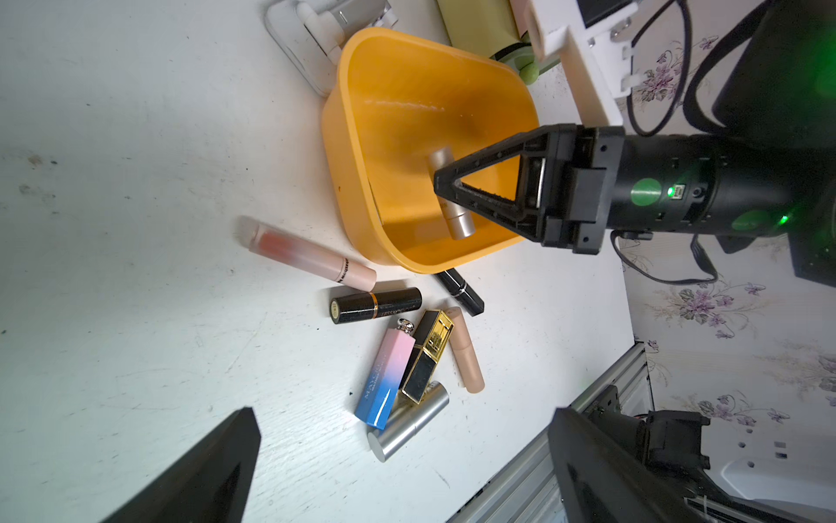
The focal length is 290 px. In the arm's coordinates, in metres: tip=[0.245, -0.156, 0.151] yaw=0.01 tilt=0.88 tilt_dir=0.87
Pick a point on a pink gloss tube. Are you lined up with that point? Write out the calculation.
Pink gloss tube: pixel (283, 247)
Going straight down, the gripper lands at: (287, 362)
Gap right in the picture ≈ -0.011 m
Gap up in the picture ≈ 0.072 m
Picture right, in the arm's axes = (cos(yaw), sin(yaw)) = (cos(0.01), sin(0.01)) = (1.000, 0.010)
Picture up, in the arm's axes = (-sin(yaw), cos(yaw)) = (-0.010, 1.000)
Move = gap right * picture right + gap up * picture up = -0.011 * (1.000, 0.010) + 0.072 * (-0.010, 1.000) = (-0.012, 0.072) m
Target = tip + move = (0.245, -0.156) + (-0.012, 0.072) = (0.233, -0.084) m
Length of the move = sqrt((-0.012)^2 + 0.072^2) = 0.073 m
Lined up (within 0.02 m)? 0.073 >= 0.02, so no
